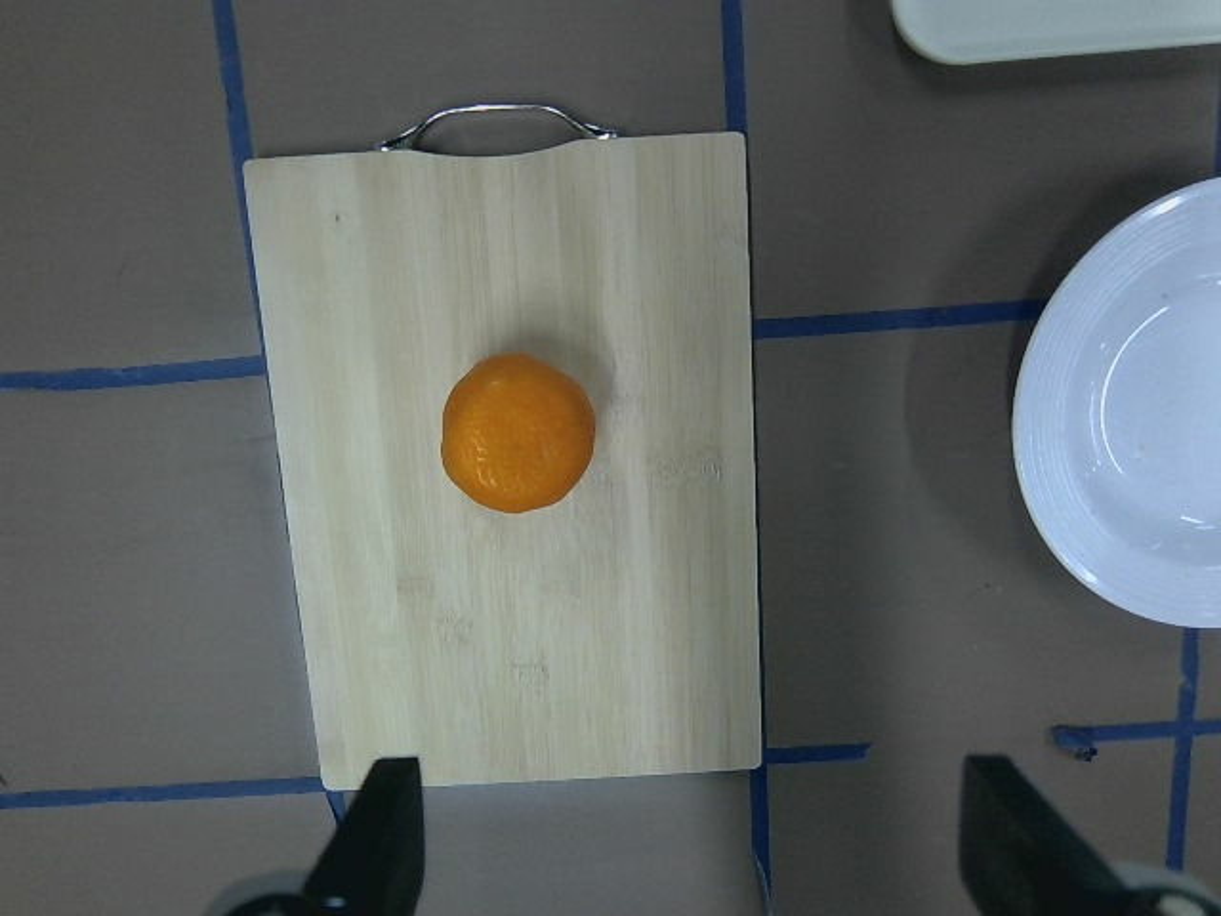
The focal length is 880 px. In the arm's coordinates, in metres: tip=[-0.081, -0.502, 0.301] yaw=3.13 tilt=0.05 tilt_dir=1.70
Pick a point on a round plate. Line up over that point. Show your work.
Round plate: at (1117, 405)
Spot straight below the gripper: (639, 479)
Offset right in the picture ≈ 0.242 m
Offset up in the picture ≈ 0.034 m
Picture right, in the arm's axes = (cos(yaw), sin(yaw)) = (cos(3.13), sin(3.13)) = (-1.000, 0.012)
Picture up, in the arm's axes = (-sin(yaw), cos(yaw)) = (-0.012, -1.000)
Move = offset right × picture right + offset up × picture up = 0.242 × (-1.000, 0.012) + 0.034 × (-0.012, -1.000) = (-0.242, -0.031) m
Target = tip + move = (-0.081, -0.502) + (-0.242, -0.031) = (-0.323, -0.533) m
Distance to move = √((-0.242)² + (-0.031)²) = 0.244 m
Lined up already (within 0.02 m)? 0.244 ≥ 0.02, so no
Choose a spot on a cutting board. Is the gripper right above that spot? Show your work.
Cutting board: at (569, 640)
Spot straight below the gripper: (639, 479)
Offset right in the picture ≈ -0.039 m
Offset up in the picture ≈ -0.087 m
Picture right, in the arm's axes = (cos(yaw), sin(yaw)) = (cos(3.13), sin(3.13)) = (-1.000, 0.012)
Picture up, in the arm's axes = (-sin(yaw), cos(yaw)) = (-0.012, -1.000)
Move = offset right × picture right + offset up × picture up = -0.039 × (-1.000, 0.012) + (-0.087) × (-0.012, -1.000) = (0.040, 0.087) m
Target = tip + move = (-0.081, -0.502) + (0.040, 0.087) = (-0.041, -0.415) m
Distance to move = √(0.040² + 0.087²) = 0.096 m
Lined up (within 0.02 m)? 0.096 ≥ 0.02, so no
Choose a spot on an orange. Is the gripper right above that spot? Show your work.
Orange: at (519, 418)
Spot straight below the gripper: (639, 479)
Offset right in the picture ≈ -0.053 m
Offset up in the picture ≈ 0.040 m
Picture right, in the arm's axes = (cos(yaw), sin(yaw)) = (cos(3.13), sin(3.13)) = (-1.000, 0.012)
Picture up, in the arm's axes = (-sin(yaw), cos(yaw)) = (-0.012, -1.000)
Move = offset right × picture right + offset up × picture up = -0.053 × (-1.000, 0.012) + 0.040 × (-0.012, -1.000) = (0.053, -0.041) m
Target = tip + move = (-0.081, -0.502) + (0.053, -0.041) = (-0.028, -0.543) m
Distance to move = √(0.053² + (-0.041)²) = 0.067 m
Lined up (within 0.02 m)? 0.067 ≥ 0.02, so no
